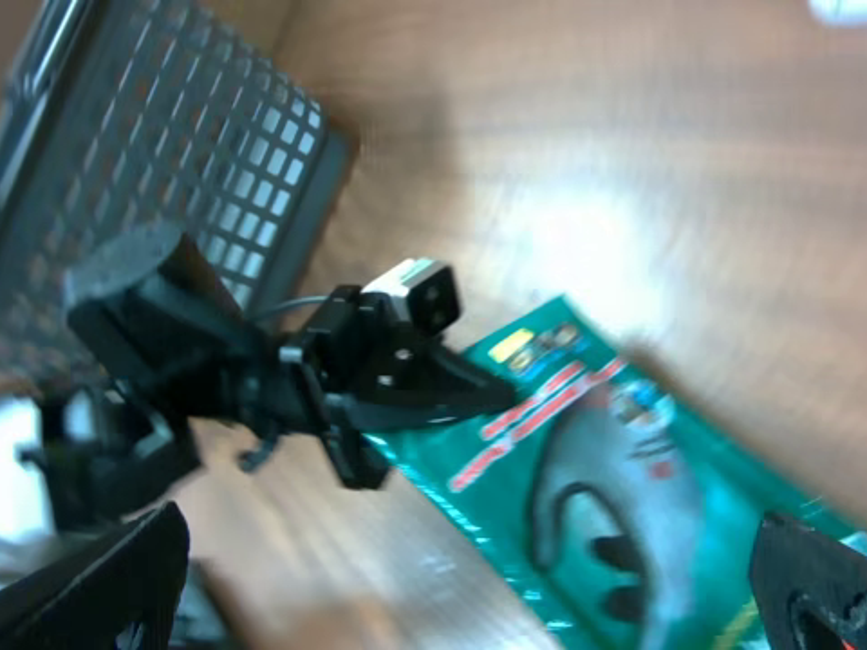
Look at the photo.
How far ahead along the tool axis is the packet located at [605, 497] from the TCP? approximately 14.5 cm
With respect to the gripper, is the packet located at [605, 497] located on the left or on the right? right
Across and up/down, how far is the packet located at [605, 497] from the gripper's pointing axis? right by 6.3 cm and down by 11.7 cm
